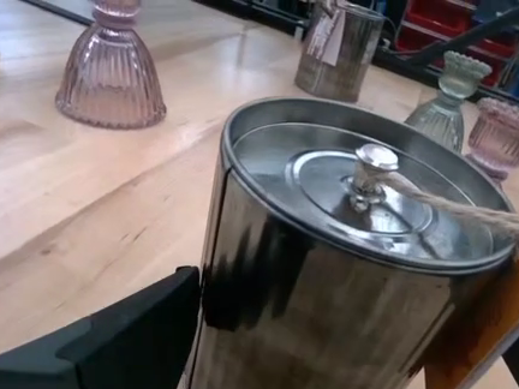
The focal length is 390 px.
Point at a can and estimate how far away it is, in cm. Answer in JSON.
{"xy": [339, 282], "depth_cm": 7.1}
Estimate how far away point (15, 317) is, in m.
0.135
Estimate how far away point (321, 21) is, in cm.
37.7
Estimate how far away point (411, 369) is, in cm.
9.2
